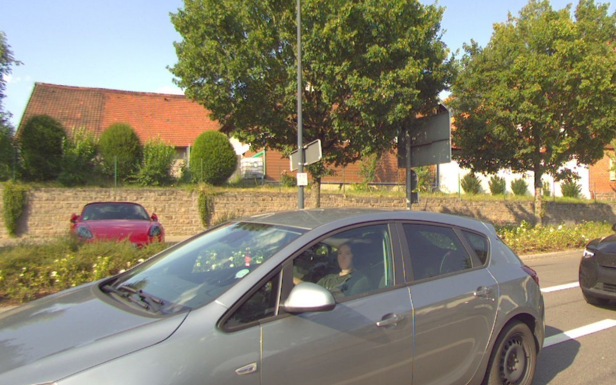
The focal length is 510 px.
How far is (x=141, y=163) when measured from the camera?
22858 millimetres

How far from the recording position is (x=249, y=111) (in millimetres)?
14142

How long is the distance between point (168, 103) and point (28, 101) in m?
9.64

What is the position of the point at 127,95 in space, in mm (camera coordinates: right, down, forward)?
(-14563, -7634, 43820)

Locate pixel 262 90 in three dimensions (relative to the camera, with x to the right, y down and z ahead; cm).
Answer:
(-109, -243, 1287)

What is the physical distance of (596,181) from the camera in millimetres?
32304

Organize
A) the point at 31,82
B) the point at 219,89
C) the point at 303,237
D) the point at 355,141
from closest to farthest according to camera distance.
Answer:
the point at 303,237 → the point at 219,89 → the point at 355,141 → the point at 31,82

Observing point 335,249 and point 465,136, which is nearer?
point 335,249

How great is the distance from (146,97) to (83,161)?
23493 mm

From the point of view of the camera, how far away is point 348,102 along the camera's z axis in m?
11.9

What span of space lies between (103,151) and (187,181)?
3547mm

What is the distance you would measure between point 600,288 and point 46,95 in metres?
42.5

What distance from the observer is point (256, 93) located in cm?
1272

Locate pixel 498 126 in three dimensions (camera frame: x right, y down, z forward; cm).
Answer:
(637, -215, 1640)

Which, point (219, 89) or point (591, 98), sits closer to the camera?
point (219, 89)

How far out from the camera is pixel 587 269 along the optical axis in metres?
6.77

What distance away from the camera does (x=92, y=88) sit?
43608 mm

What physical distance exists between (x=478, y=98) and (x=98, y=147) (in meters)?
15.7

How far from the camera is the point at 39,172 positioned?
2148cm

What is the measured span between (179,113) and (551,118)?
104 ft

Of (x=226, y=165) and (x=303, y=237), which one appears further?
(x=226, y=165)

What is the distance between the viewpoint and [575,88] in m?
16.6

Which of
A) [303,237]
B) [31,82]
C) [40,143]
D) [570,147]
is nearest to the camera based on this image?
[303,237]
